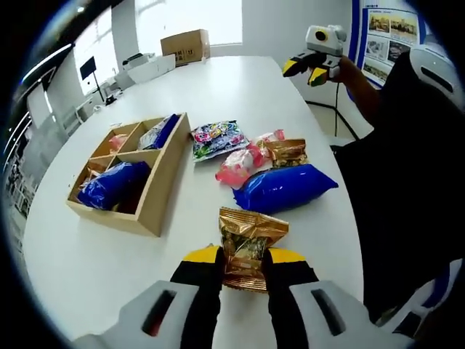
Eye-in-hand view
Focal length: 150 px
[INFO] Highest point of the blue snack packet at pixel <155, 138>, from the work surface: 55 millimetres
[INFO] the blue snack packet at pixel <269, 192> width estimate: 44 millimetres
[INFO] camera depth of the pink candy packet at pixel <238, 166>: 185 millimetres
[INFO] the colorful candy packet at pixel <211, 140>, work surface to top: 26 millimetres
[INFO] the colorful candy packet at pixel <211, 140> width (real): 75 millimetres
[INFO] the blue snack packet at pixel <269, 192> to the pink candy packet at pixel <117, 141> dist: 276 millimetres
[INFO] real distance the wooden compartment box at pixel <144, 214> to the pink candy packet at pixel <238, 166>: 121 millimetres
